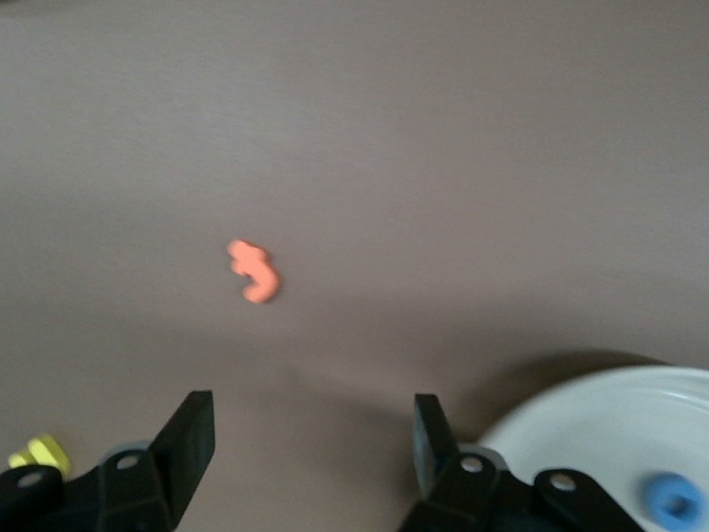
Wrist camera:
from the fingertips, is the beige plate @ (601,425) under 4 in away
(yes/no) No.
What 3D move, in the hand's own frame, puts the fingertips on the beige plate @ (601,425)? Right 5.2 in, down 1.3 in, forward 2.1 in.
